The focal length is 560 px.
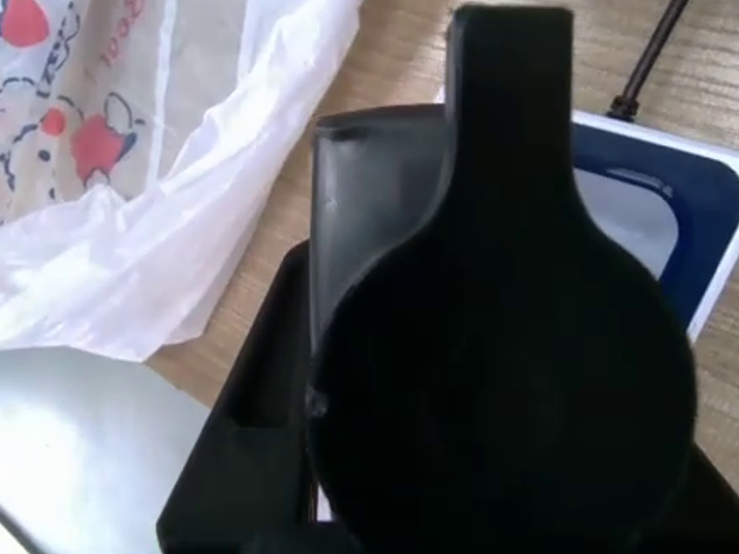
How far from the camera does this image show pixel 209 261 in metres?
0.263

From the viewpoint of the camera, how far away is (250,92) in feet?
0.758

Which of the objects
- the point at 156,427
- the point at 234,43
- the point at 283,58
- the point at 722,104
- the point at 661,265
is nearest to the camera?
the point at 661,265

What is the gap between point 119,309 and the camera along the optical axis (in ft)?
0.825

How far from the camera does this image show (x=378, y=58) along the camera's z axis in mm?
248

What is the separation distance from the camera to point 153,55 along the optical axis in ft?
1.019

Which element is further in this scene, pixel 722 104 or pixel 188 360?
pixel 188 360

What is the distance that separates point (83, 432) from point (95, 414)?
84 mm

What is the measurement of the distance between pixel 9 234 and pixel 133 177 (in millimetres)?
74

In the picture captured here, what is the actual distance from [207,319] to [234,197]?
8.8 centimetres

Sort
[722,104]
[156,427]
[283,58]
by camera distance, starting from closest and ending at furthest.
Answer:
1. [722,104]
2. [283,58]
3. [156,427]

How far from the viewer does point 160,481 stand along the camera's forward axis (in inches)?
56.96

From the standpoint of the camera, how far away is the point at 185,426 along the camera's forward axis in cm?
139.5

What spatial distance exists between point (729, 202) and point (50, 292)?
24.2 cm

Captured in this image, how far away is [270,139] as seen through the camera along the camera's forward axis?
0.235 m

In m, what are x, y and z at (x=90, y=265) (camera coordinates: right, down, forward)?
(-0.118, -0.005, 0.231)

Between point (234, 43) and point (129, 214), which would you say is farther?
point (234, 43)

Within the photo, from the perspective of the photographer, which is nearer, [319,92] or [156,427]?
[319,92]

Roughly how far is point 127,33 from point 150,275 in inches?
6.41

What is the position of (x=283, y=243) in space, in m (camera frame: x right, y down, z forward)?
(-0.043, -0.017, 0.279)

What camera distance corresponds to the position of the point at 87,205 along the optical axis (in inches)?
12.45

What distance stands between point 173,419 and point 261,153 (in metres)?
1.332

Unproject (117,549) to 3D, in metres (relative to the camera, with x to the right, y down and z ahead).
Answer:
(-0.718, 0.779, 1.537)
